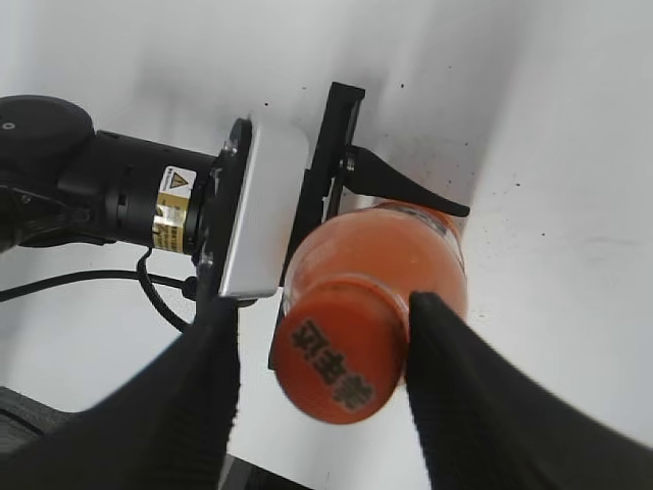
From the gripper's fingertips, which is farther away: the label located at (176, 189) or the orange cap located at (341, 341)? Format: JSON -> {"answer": "label"}
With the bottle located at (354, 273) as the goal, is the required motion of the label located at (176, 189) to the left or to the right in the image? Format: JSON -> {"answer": "right"}
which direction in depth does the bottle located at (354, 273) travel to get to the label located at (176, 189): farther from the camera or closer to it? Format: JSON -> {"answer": "farther"}
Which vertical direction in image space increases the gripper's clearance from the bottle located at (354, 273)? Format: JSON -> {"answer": "down"}
